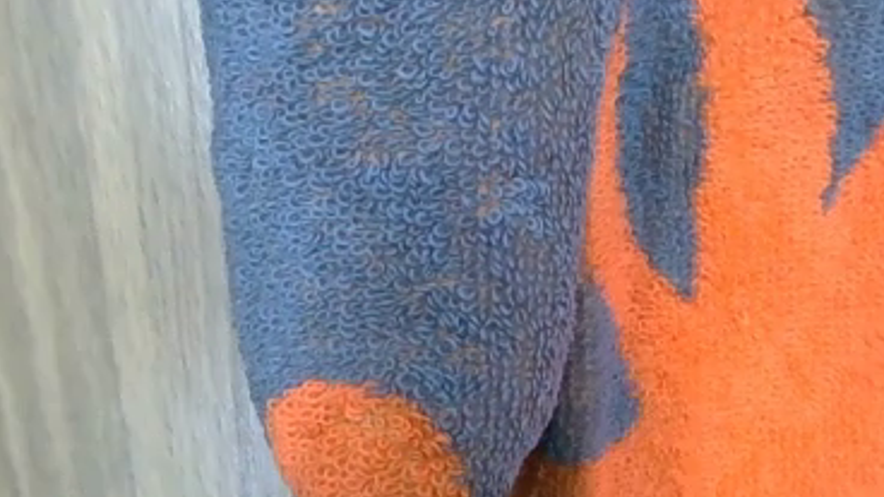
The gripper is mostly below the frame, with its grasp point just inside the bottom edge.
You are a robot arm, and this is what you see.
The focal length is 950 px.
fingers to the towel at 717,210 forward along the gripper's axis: 2 centimetres
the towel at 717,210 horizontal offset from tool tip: right: 4 centimetres
